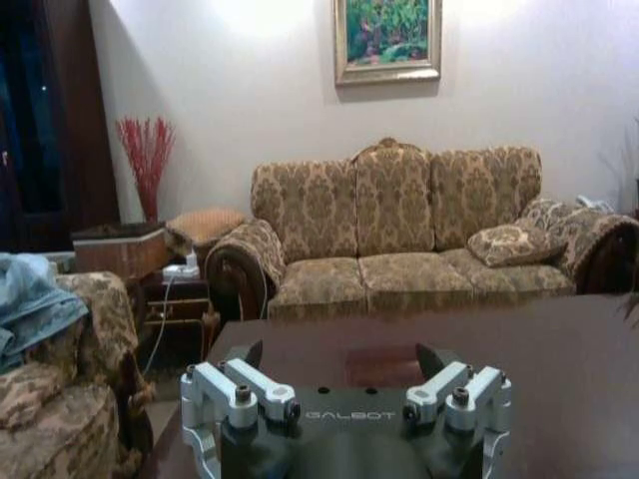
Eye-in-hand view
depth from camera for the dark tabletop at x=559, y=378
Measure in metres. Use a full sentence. The dark tabletop at x=559, y=378 sits 0.87 m from the camera.
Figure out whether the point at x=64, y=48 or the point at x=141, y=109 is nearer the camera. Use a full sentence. Of the point at x=141, y=109 and the point at x=64, y=48, the shallower in depth is the point at x=64, y=48.
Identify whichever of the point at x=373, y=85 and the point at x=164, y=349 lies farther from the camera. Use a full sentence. Comparing the point at x=164, y=349 and the point at x=373, y=85, the more distant object is the point at x=373, y=85.
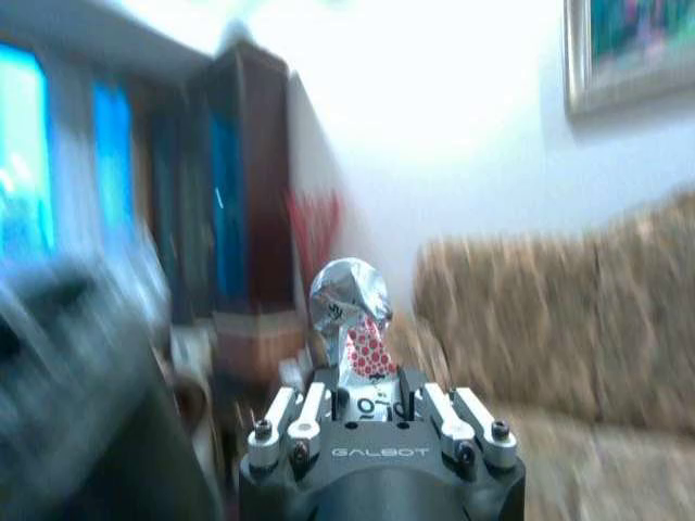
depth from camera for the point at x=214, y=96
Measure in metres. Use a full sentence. The point at x=214, y=96 sits 2.08 m from the camera.
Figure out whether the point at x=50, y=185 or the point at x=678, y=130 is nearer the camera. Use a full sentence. Of the point at x=678, y=130 and the point at x=50, y=185, the shallower in depth is the point at x=678, y=130.
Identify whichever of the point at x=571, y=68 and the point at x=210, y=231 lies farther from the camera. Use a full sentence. Comparing the point at x=210, y=231 and the point at x=571, y=68, the more distant object is the point at x=210, y=231.
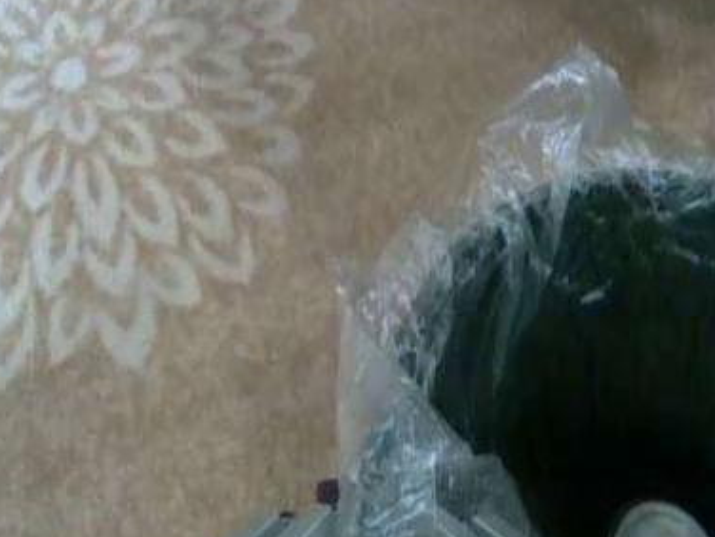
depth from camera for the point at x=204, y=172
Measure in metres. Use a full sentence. The point at x=204, y=172 sits 0.54 m from the camera.
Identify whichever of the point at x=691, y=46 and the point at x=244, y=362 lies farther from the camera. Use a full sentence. Comparing the point at x=244, y=362 and the point at x=691, y=46, the more distant object is the point at x=691, y=46.
